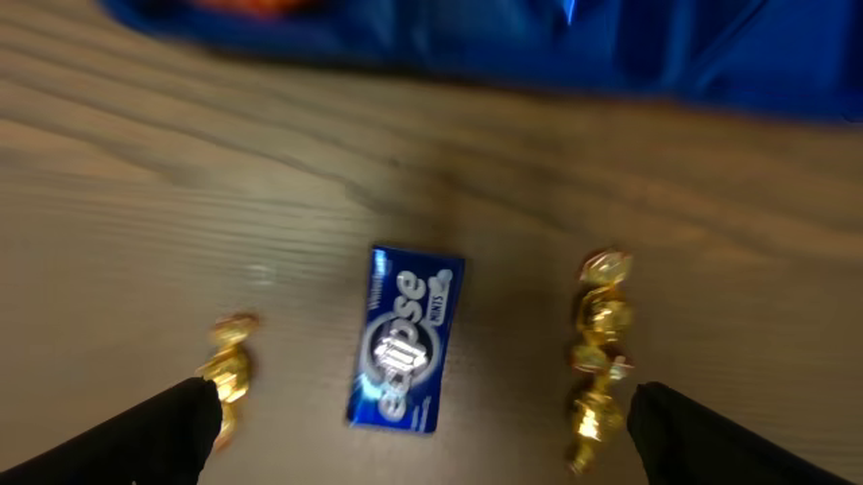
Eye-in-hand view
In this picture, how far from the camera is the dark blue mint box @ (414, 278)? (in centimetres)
18

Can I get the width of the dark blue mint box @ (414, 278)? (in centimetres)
3

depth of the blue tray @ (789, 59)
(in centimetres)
18

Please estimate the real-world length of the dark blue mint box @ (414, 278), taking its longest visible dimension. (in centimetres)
7

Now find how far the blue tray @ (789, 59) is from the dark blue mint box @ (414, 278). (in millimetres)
182

